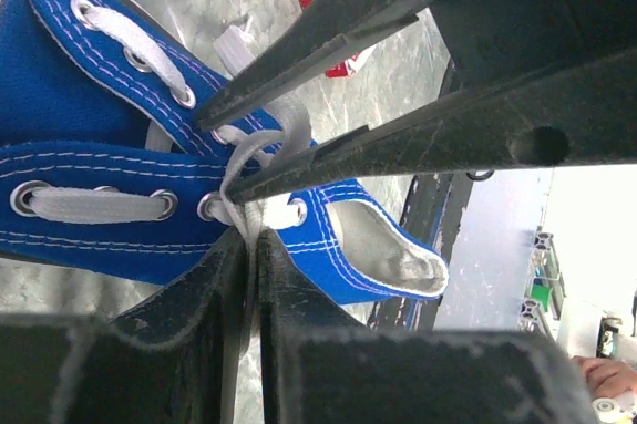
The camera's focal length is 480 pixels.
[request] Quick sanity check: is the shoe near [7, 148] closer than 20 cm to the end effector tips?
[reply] yes
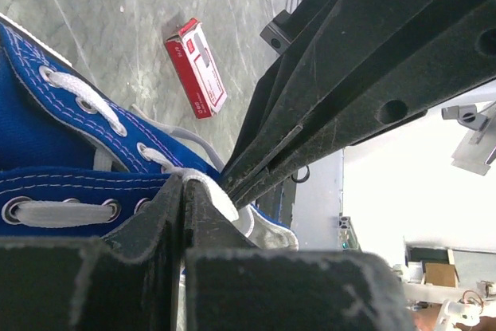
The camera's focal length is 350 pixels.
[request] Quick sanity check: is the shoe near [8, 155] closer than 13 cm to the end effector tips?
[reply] yes
